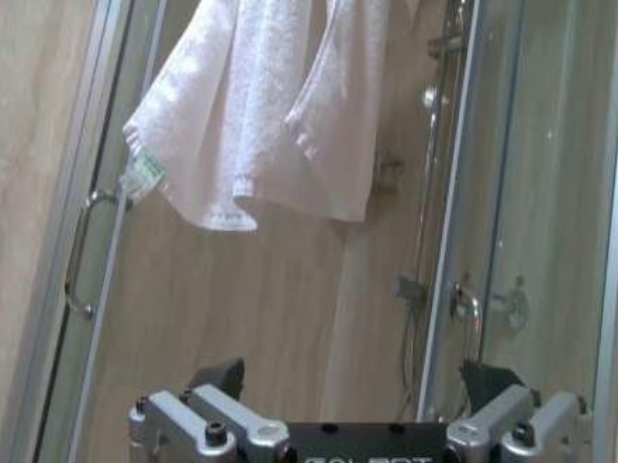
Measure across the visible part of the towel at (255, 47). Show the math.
Real span ≈ 24.5 cm
Edges: (180, 40), (383, 61)
Apparent span = √((383 − 180)² + (61 − 40)²) = 204 px
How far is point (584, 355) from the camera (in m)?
0.868
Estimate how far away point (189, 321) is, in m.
1.269
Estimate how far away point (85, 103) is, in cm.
107.0
